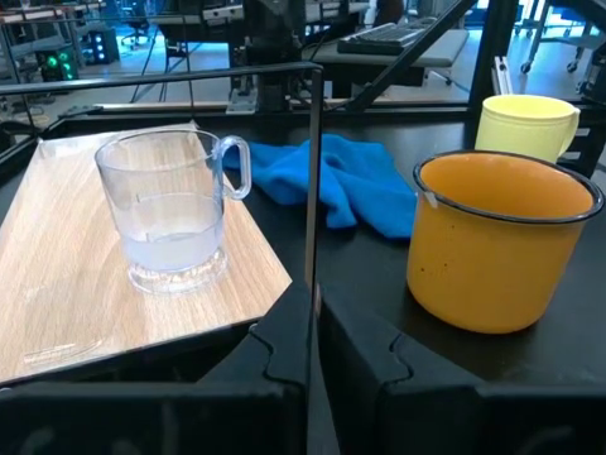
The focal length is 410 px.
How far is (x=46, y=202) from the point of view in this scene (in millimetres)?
370

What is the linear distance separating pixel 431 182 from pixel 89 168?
0.362 meters

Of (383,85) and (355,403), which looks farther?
(383,85)

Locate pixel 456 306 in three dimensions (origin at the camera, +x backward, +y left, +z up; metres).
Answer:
(-0.290, -0.106, -0.055)

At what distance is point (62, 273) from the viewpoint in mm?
278

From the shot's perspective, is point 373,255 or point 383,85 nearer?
point 373,255

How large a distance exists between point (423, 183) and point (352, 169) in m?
0.224

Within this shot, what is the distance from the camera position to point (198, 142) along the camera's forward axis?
27.1 cm

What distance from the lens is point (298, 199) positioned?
0.453 meters

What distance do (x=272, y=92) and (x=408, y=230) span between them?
43.4 centimetres

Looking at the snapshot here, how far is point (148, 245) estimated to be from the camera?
0.806ft

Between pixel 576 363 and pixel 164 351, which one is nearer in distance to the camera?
pixel 164 351

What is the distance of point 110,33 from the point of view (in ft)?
14.247

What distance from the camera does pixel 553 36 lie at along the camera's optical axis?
390.5 centimetres

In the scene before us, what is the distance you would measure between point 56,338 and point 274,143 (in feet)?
1.520

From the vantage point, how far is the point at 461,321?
0.960 ft

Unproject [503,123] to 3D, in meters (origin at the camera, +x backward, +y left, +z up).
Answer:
(-0.439, -0.208, 0.108)

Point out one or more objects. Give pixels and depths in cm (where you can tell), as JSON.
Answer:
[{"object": "yellow mug", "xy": [525, 124], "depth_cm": 43.1}, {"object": "small clear glass cup", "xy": [172, 207]}]
